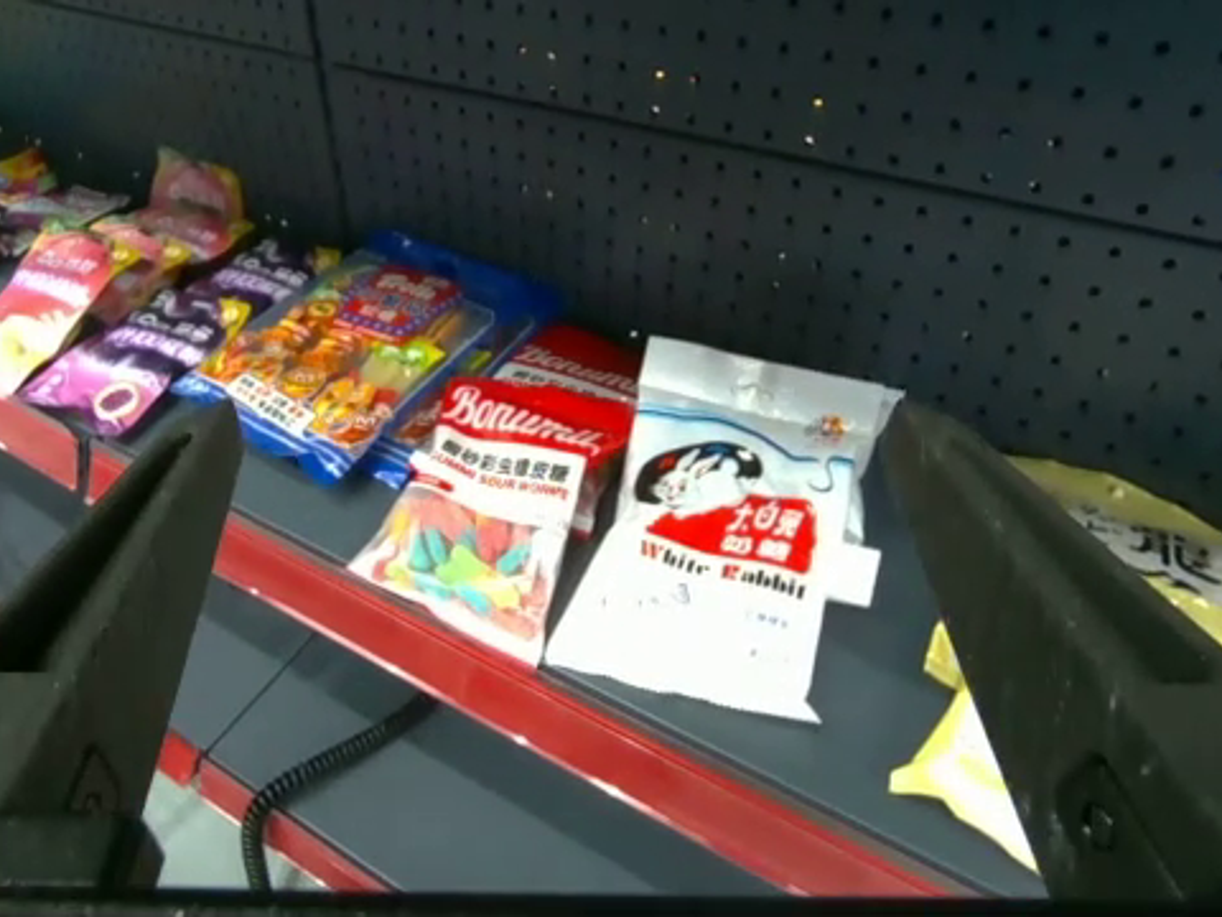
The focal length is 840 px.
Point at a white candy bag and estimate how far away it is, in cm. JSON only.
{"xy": [691, 620], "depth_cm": 42.8}
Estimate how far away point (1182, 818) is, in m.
0.068
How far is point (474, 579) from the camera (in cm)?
46.1
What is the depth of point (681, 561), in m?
0.442
